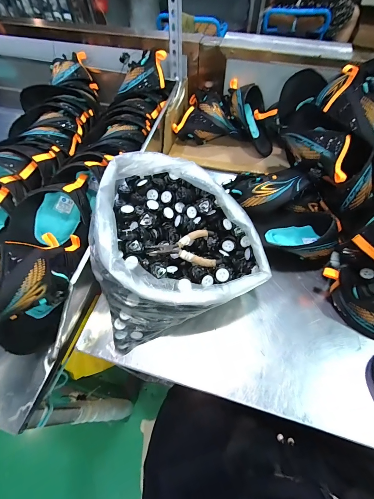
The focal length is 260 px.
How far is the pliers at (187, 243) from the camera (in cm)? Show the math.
Opposite edges: (151, 246), (222, 262)
Actual size parallel to the image plane ≈ 11.3 cm
Size in the image = √((222 - 151)² + (262 - 246)²) = 73 px
Depth = focal length · actual size / size in the image = 260 · 11.3 / 73 = 40.2 cm
